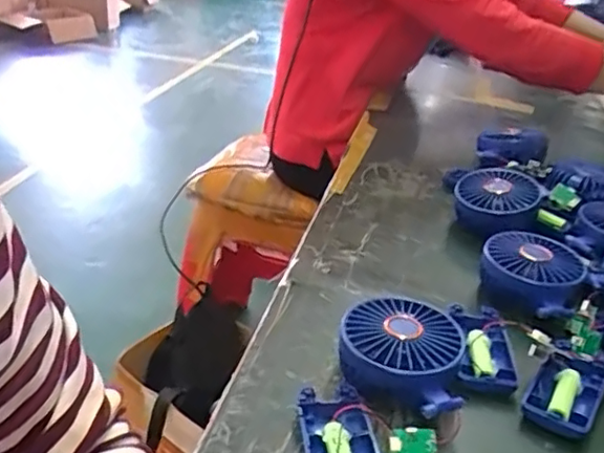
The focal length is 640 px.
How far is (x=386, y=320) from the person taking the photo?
46.1cm

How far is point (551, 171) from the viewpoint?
31.32 inches

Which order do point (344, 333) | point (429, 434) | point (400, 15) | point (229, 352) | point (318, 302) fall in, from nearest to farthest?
point (429, 434) < point (344, 333) < point (318, 302) < point (400, 15) < point (229, 352)

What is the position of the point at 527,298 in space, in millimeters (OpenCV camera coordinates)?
(190, 60, 535)

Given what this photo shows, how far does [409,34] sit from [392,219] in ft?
1.244

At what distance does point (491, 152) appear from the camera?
784 mm

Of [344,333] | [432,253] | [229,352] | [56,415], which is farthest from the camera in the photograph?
[229,352]

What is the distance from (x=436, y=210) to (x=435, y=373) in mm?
305

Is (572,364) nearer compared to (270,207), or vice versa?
(572,364)

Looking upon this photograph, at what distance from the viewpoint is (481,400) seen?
1.515ft

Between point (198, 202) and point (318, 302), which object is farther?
point (198, 202)

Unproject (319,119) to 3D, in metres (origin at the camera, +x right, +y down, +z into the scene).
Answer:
(0.029, -0.179, 1.055)

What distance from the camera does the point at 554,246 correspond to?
57.4 cm

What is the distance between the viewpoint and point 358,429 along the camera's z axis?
1.361ft

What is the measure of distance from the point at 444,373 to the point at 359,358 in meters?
0.058

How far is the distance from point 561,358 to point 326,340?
0.579 ft

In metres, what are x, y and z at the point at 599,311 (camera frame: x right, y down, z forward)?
(0.249, 0.072, 0.533)

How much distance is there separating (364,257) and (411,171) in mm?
236

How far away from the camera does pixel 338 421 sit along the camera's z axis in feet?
1.381

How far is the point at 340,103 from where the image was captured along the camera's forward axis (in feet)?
3.283

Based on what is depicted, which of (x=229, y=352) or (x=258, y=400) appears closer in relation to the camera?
(x=258, y=400)

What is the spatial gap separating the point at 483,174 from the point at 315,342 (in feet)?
0.964

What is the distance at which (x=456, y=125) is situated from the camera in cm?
93.9
